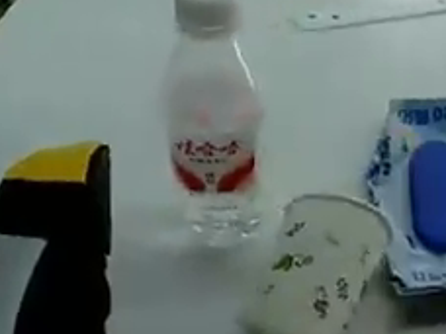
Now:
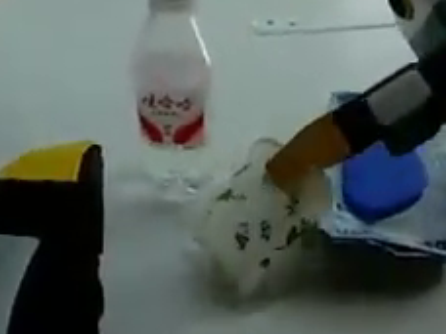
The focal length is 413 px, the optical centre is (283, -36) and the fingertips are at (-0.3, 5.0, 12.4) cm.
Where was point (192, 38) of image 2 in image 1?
[235, 63]
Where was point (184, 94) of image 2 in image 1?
[230, 138]
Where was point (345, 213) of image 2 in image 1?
[418, 251]
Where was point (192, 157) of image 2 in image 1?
[240, 199]
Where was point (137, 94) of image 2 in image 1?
[171, 138]
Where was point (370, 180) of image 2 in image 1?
[440, 206]
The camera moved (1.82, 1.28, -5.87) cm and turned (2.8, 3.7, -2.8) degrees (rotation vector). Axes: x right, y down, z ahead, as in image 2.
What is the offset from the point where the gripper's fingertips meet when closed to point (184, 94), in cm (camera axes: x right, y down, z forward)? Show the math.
In image 1: (230, 138)
Lens distortion: large, but it mostly cancels out here
Corrected for the turn = (230, 138) rotated by (-2.8, -3.7, 2.8) degrees = (192, 161)
Parallax in y = 161 − 94 = 67 px
Pixels from centre = 161 − (-36) = 197 px
Depth = (focal length × move down − pixels from centre × move ahead) ÷ parallax = (413 × 1.28 − 197 × (-5.87)) ÷ 67 = (528.64 − (-1156.39)) ÷ 67 = 1685.03 ÷ 67 = 25.1 cm
Right of the camera ≈ -6.3 cm
Down from the camera ≈ 8.4 cm
Offset = (right, down, depth) − fingertips = (-6.3, 8.4, 25.1) − (-0.3, 5.0, 12.4) = (-6.0, 3.4, 12.7) cm
Between the fingers? no
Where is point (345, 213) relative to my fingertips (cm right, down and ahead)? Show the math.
In image 1: (418, 251)
Lens distortion: too large to triangulate
Depth ≈ 26.6 cm
Right of the camera ≈ 4.6 cm
Down from the camera ≈ 18.7 cm
Offset = (right, down, depth) − fingertips = (4.6, 18.7, 26.6) − (-0.3, 5.0, 12.4) = (4.9, 13.7, 14.2) cm
Between the fingers? no
